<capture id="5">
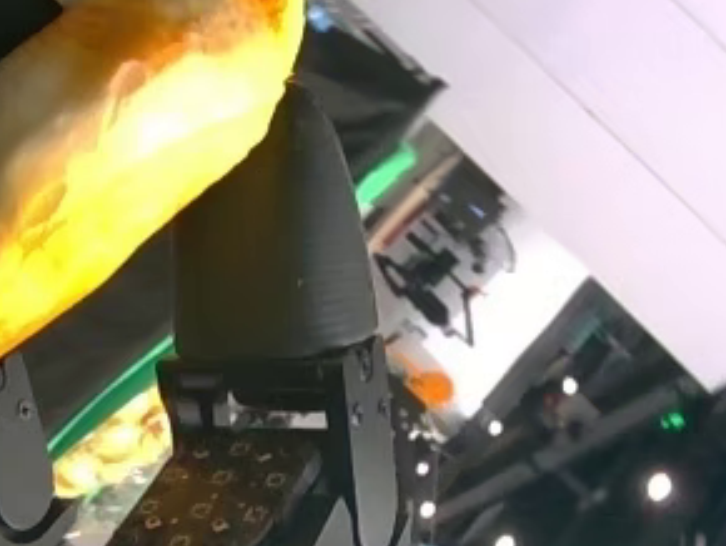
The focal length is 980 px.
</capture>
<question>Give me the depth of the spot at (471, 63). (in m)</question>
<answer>2.90 metres</answer>
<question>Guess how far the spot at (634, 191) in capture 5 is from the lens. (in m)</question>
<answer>2.84 metres</answer>
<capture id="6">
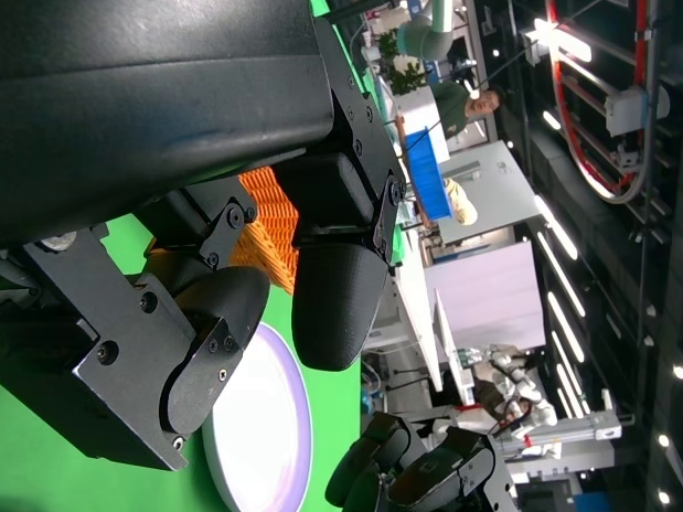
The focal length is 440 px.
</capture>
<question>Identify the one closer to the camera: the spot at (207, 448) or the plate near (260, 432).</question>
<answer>The spot at (207, 448)</answer>
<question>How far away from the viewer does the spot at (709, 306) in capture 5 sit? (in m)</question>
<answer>2.93 metres</answer>
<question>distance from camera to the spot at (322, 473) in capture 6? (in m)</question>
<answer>0.58 metres</answer>
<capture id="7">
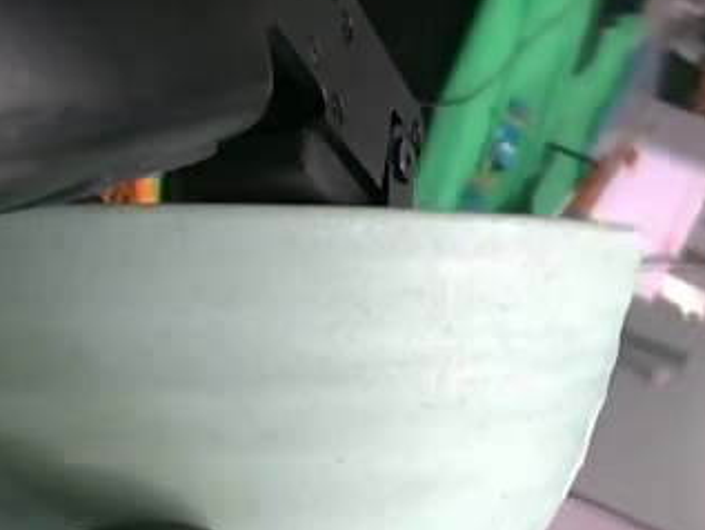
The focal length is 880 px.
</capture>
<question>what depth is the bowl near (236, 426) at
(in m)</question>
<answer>0.09 metres</answer>
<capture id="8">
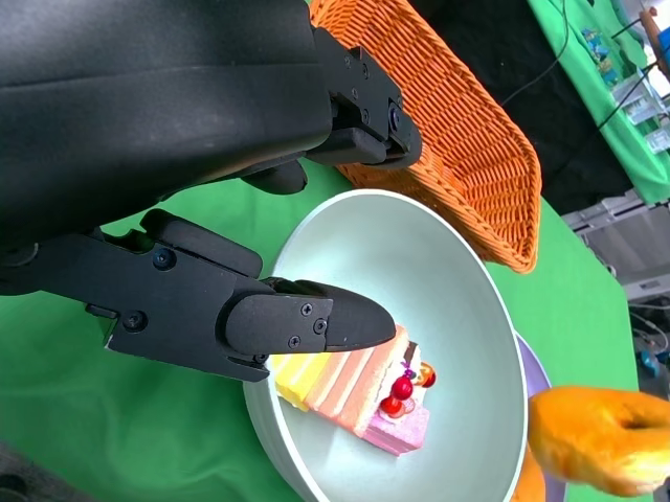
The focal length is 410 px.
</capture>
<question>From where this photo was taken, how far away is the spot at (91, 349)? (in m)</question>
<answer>0.22 metres</answer>
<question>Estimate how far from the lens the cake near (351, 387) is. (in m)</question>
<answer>0.23 metres</answer>
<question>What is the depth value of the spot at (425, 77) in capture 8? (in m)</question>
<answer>0.43 metres</answer>
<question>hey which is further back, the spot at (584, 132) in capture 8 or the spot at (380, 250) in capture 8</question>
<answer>The spot at (584, 132) in capture 8</answer>
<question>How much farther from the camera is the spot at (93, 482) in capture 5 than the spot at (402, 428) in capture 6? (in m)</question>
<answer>0.71 metres</answer>
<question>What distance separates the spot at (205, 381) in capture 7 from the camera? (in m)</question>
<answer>0.09 metres</answer>
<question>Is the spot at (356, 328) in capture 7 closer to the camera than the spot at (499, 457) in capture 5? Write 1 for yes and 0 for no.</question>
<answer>1</answer>
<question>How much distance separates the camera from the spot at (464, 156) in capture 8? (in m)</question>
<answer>0.47 metres</answer>
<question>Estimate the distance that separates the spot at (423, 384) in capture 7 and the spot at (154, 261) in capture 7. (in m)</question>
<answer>0.03 metres</answer>
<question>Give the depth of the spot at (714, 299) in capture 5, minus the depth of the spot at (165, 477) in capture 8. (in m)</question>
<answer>2.68 metres</answer>
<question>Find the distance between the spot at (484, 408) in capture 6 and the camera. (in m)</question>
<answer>2.89 metres</answer>
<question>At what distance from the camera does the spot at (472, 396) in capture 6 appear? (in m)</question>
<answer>3.21 metres</answer>
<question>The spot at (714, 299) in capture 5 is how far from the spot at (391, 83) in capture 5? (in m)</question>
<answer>1.92 metres</answer>
